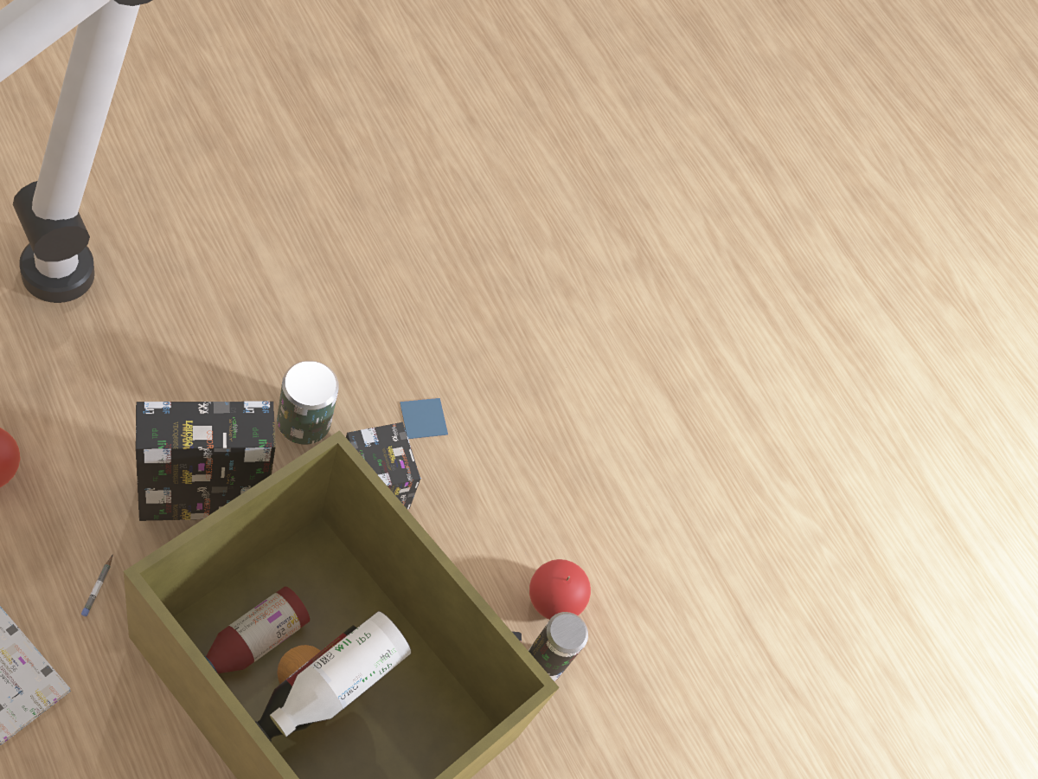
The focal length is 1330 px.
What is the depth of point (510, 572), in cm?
179.7
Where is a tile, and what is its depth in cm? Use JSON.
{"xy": [424, 418], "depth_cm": 188.1}
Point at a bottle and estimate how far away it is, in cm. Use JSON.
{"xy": [258, 632], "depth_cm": 162.2}
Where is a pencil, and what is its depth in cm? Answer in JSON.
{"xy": [97, 588], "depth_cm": 165.5}
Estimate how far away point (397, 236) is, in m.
2.027
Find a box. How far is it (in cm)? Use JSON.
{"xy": [200, 455], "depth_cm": 157.5}
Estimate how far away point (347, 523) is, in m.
1.708
